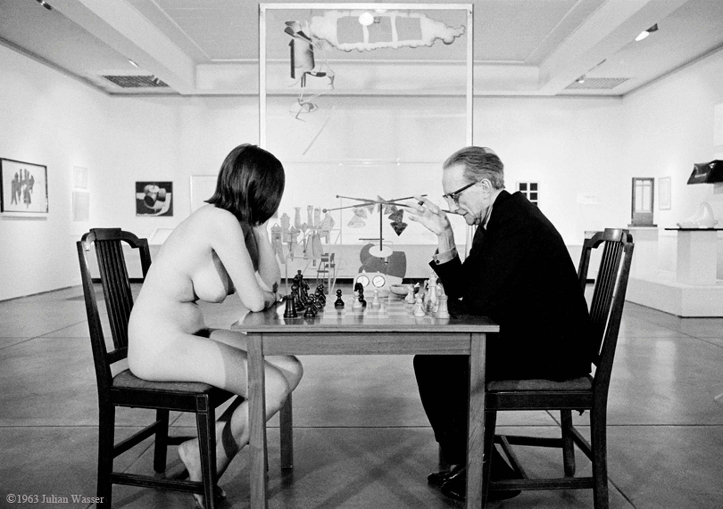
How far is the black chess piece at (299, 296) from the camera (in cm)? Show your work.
Edges: (295, 283), (302, 312)
True span ≈ 10.0 cm
Span in the image = √((302 - 295)² + (312 - 283)²) = 30 px
Focal length ≈ 600 px
Depth = focal length × true span / span in the image = 600 × 10.0 / 30 = 200.0 cm
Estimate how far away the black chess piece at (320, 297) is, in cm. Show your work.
Edges: (318, 284), (322, 307)
True span ≈ 8.6 cm
Span in the image = √((322 - 318)² + (307 - 284)²) = 23 px
Depth = focal length × true span / span in the image = 600 × 8.6 / 23 = 224.3 cm
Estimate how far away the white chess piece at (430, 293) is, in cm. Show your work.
Edges: (431, 277), (429, 312)
True span ≈ 11.8 cm
Span in the image = √((431 - 429)² + (312 - 277)²) = 35 px
Depth = focal length × true span / span in the image = 600 × 11.8 / 35 = 202.3 cm
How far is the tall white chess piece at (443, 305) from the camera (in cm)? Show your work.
Edges: (442, 294), (442, 319)
True span ≈ 8.0 cm
Span in the image = 319 - 294 = 25 px
Depth = focal length × true span / span in the image = 600 × 8.0 / 25 = 192.0 cm
